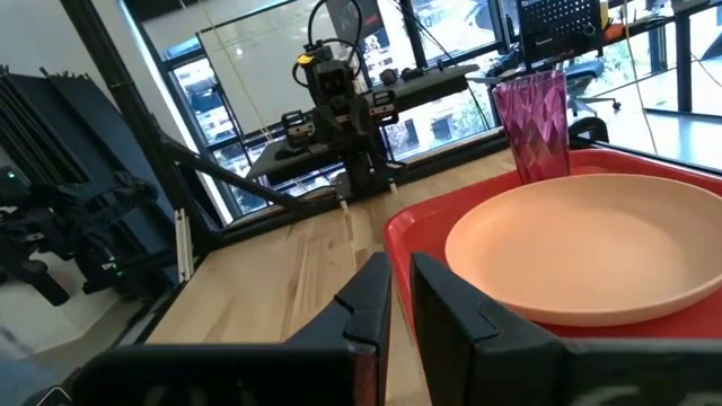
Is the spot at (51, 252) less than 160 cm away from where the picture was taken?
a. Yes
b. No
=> a
